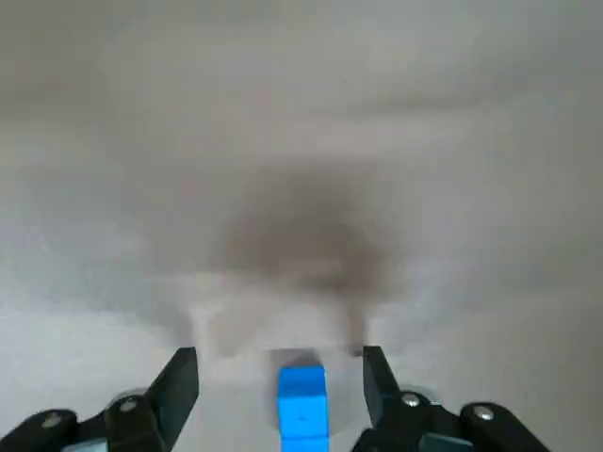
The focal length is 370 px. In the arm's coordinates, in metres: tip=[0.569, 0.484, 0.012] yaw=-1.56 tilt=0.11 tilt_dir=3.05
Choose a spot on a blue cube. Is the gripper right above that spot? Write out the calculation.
Blue cube: at (303, 405)
Going straight down, the gripper lands at: (283, 349)
Offset right in the picture ≈ 0.010 m
Offset up in the picture ≈ -0.011 m
Picture right, in the arm's axes = (cos(yaw), sin(yaw)) = (cos(-1.56), sin(-1.56)) = (0.011, -1.000)
Picture up, in the arm's axes = (-sin(yaw), cos(yaw)) = (1.000, 0.011)
Move = offset right · picture right + offset up · picture up = 0.010 · (0.011, -1.000) + (-0.011) · (1.000, 0.011) = (-0.011, -0.010) m
New position = tip + move = (0.569, 0.484) + (-0.011, -0.010) = (0.558, 0.474) m
Distance to move = √((-0.011)² + (-0.010)²) = 0.015 m
Lined up (within 0.02 m)? 0.015 < 0.02, so yes
